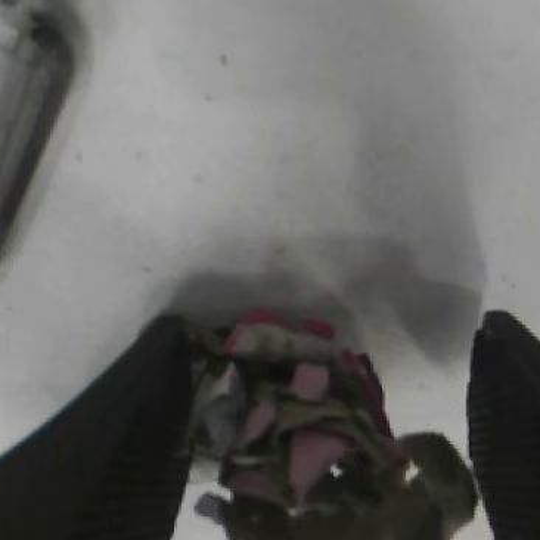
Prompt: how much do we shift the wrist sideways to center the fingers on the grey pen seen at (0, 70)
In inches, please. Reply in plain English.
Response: To line the gripper up with the grey pen seen at (0, 70), it needs to move 1.6 in left.

